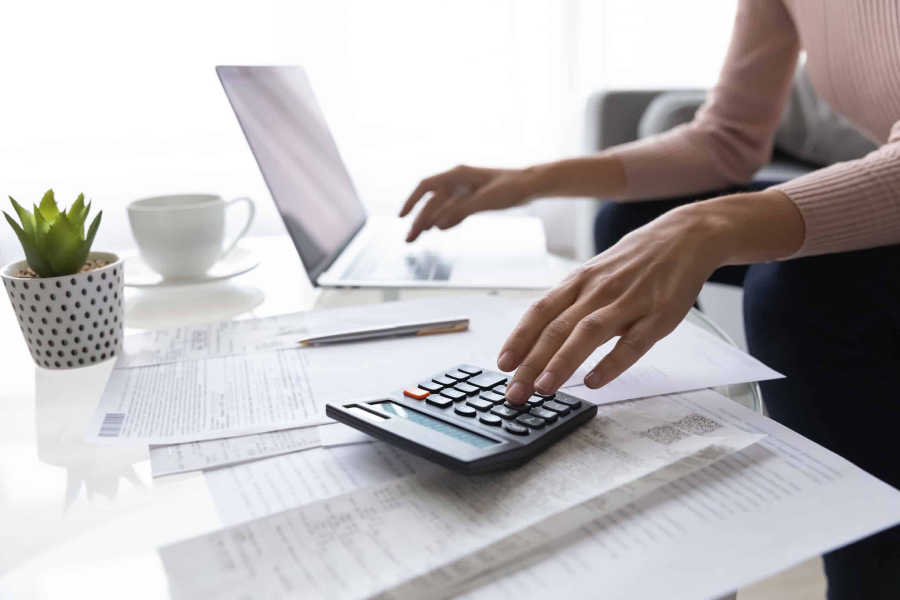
| the black calculator depth value | 0.629 m |
| estimated depth of the white saucer | 0.999 m |
| Distance (the black calculator at (x=465, y=418), the white ceramic cup at (x=182, y=232)) | 0.439 m |
| the white saucer at (x=213, y=274) distance from the point at (x=728, y=216) | 0.497 m |
| the white ceramic cup camera distance | 0.958 m |
| the point at (x=833, y=333) depth | 0.823 m |
